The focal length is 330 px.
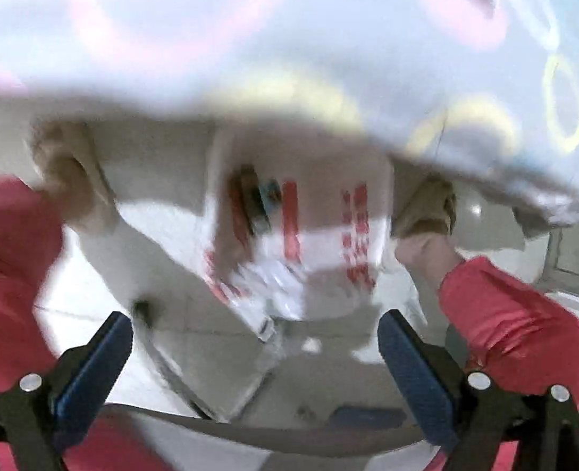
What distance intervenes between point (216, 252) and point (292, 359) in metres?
0.382

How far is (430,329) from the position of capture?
0.767 m

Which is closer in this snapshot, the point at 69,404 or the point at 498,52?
the point at 69,404

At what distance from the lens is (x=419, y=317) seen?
746mm

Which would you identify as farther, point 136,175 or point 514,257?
point 514,257

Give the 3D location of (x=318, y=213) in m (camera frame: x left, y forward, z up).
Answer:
(-0.048, 0.547, 0.036)

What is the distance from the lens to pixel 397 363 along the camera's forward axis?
0.100m

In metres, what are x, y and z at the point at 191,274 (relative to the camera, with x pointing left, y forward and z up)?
(0.174, 0.563, -0.072)

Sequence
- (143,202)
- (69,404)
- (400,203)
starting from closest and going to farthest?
(69,404) → (143,202) → (400,203)

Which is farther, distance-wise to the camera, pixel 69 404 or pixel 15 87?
pixel 15 87

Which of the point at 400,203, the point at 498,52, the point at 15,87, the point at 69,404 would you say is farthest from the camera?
the point at 400,203

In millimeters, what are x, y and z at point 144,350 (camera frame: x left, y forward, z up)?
(276, 563, -229)

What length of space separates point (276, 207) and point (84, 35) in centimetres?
43.8

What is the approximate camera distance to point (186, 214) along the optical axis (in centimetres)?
54.3

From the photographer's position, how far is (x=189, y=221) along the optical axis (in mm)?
546

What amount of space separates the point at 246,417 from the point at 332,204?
0.502 meters

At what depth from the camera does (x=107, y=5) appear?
0.098 m

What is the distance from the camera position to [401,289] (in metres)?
0.711

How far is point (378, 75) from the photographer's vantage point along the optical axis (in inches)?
5.69

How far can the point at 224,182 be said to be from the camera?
359 mm

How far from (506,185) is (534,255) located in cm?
92.8

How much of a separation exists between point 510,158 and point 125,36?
246 mm
